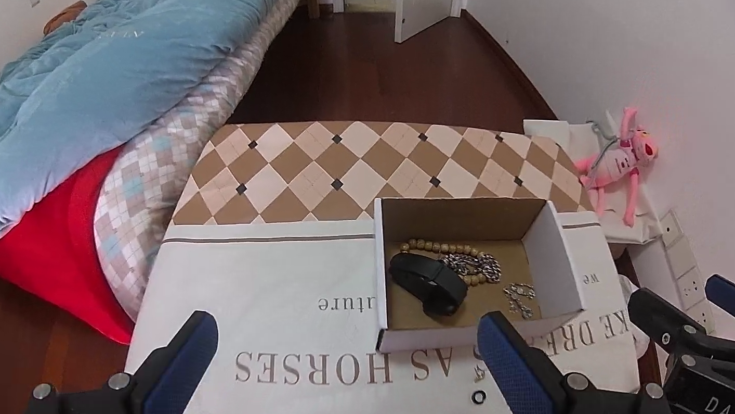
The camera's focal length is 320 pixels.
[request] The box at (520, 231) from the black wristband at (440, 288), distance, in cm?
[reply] 13.7 cm
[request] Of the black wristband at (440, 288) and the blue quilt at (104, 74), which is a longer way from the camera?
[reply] the blue quilt
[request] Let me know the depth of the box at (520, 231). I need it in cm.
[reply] 31.8 cm
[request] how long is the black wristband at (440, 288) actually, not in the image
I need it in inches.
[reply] 2.8 in
